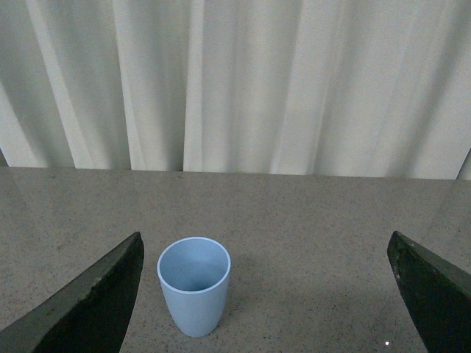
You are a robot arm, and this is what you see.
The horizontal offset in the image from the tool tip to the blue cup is 60 millimeters left.
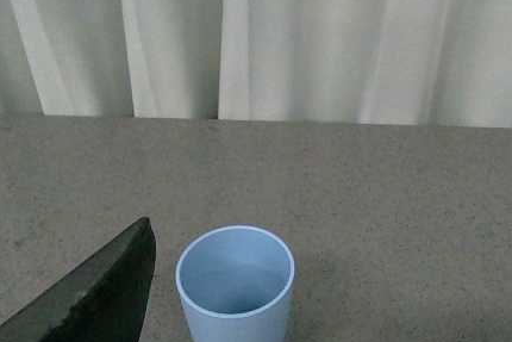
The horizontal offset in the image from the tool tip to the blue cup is 60 millimeters left.
